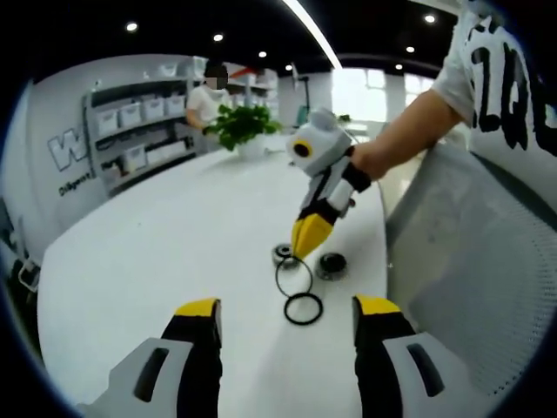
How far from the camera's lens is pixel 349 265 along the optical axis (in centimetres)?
25.3

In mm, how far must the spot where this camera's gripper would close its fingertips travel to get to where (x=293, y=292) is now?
114

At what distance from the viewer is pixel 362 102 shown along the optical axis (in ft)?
12.86

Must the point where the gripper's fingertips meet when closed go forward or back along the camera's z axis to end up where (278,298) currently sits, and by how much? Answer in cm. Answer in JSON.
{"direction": "forward", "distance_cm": 9.9}

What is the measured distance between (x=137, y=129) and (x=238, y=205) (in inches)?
91.75

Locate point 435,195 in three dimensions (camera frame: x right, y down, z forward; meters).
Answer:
(0.235, -0.029, 0.215)

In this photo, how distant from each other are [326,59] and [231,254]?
5.57 m

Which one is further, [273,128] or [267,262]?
[273,128]

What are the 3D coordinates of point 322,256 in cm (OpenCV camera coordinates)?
(5.4, 5.9, 25.0)

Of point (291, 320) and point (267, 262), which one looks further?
point (267, 262)

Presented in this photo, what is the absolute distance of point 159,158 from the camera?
200.0 cm

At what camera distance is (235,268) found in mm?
264

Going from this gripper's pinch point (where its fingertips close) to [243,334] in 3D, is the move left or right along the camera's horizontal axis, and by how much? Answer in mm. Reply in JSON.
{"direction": "left", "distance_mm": 48}

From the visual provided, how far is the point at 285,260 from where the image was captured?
0.821ft

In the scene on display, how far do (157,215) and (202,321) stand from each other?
0.50 m

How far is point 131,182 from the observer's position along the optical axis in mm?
1839

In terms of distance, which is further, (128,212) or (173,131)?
(173,131)

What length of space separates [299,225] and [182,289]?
0.19 m

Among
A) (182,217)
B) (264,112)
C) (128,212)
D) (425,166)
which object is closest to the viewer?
(425,166)

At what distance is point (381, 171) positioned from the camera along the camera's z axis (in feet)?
0.84

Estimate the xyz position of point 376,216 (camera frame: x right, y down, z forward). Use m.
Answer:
(0.197, 0.005, 0.359)

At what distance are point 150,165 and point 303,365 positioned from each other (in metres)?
2.45

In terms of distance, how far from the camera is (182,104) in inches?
71.83

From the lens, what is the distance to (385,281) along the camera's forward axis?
0.21 m

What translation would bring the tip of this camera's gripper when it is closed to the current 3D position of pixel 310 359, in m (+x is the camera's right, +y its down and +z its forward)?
(0.023, 0.086, 0.026)

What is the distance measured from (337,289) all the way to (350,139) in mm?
199

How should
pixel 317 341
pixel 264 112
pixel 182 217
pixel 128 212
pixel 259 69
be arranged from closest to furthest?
pixel 317 341, pixel 182 217, pixel 128 212, pixel 264 112, pixel 259 69
